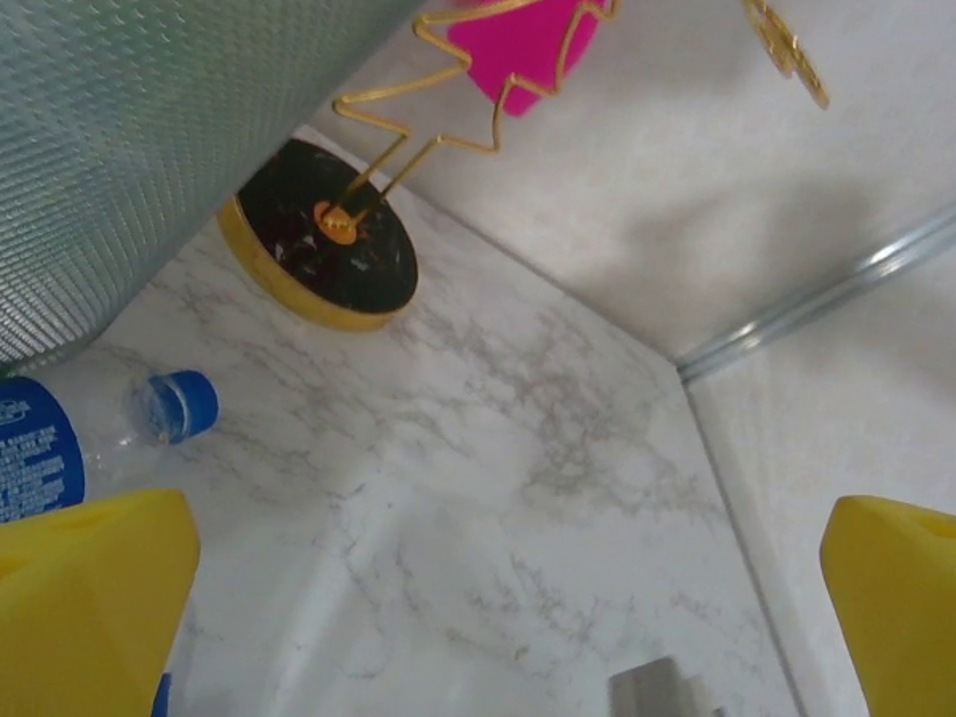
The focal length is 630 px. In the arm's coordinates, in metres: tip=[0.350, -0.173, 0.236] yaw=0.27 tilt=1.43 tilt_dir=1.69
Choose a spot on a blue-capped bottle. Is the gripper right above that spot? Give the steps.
Blue-capped bottle: pixel (169, 406)
Going straight down, the gripper lands: below the image
Offset right in the image: about -0.016 m
Offset up in the image: about 0.125 m
Image right, in the arm's axes = (cos(yaw), sin(yaw)) = (cos(0.27), sin(0.27)) = (0.964, 0.267)
Image up, in the arm's axes = (-sin(yaw), cos(yaw)) = (-0.267, 0.964)
Move = offset right * image right + offset up * image up = -0.016 * (0.964, 0.267) + 0.125 * (-0.267, 0.964) = (-0.049, 0.116) m
Goal = tip + move = (0.350, -0.173) + (-0.049, 0.116) = (0.301, -0.057) m
Length of the move = sqrt((-0.049)^2 + 0.116^2) = 0.126 m
Lined up (within 0.02 m)? 0.126 >= 0.02, so no
